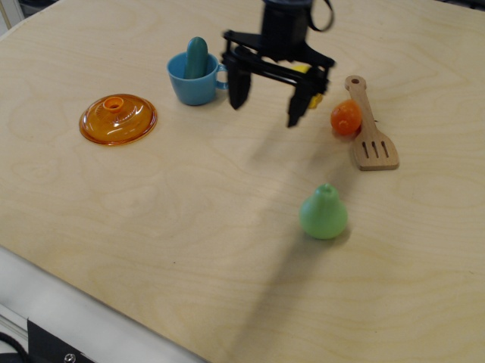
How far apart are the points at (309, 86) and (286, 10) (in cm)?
6.5
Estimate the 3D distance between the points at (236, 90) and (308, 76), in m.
0.07
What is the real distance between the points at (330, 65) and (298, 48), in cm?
3.5
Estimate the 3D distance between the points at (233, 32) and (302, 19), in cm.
6.3
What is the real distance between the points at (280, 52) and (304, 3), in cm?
4.4
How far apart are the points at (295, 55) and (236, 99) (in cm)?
7.2
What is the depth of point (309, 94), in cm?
39.3
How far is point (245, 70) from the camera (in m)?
0.42
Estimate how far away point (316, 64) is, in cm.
38.0
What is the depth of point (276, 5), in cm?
35.2
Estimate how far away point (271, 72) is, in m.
0.41
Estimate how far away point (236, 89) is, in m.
0.42
